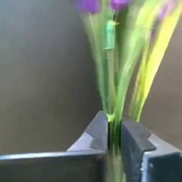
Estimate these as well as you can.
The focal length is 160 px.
Query: What distance separates the surface at 158,61 from the camera? A rough figure will do.
Result: 13 centimetres from the camera.
Query: Distance of the surface at 72,75 from the lens? A rough figure will do.
Result: The surface at 72,75 sits about 13 centimetres away.
Query: the depth at the surface at 180,136? A rough figure will do.
Result: The depth is 14 centimetres.
Query: In this photo, does the surface at 62,78 lie less than 10 centimetres from the point the shot was taken from? True or false?
Result: false
